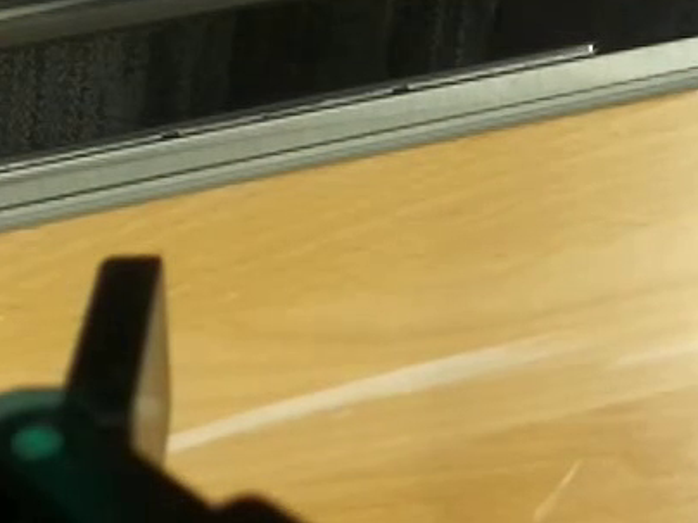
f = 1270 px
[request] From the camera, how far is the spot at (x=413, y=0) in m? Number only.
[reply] 1.20
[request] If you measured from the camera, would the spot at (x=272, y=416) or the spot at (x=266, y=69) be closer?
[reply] spot at (x=272, y=416)
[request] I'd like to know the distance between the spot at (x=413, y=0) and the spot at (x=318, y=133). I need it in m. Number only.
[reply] 0.91
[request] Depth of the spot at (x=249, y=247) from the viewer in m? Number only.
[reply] 0.30
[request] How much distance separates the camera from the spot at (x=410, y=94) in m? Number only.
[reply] 0.32
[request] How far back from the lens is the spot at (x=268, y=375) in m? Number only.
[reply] 0.30
